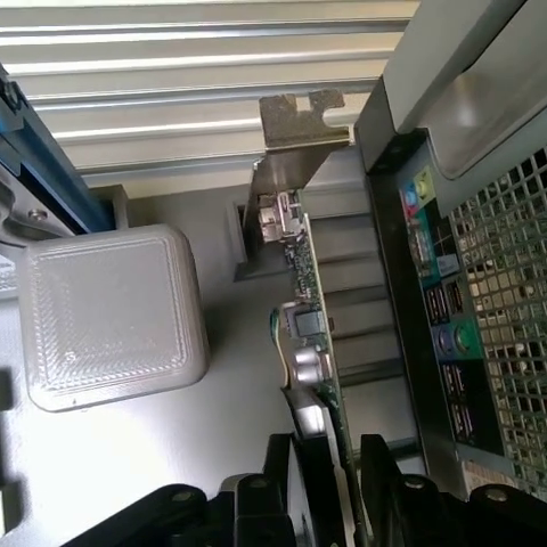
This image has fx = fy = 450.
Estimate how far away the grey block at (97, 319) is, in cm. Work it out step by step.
True size ≈ 2.8 cm
Opposite edges: (22, 331), (199, 305)
Apparent size = √((199 - 22)² + (331 - 305)²) = 179 px
Depth = focal length · true size / apparent size = 450 · 2.8 / 179 = 7.0 cm
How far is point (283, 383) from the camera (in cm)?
21.3
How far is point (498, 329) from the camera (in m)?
0.163
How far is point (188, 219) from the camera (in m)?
0.223
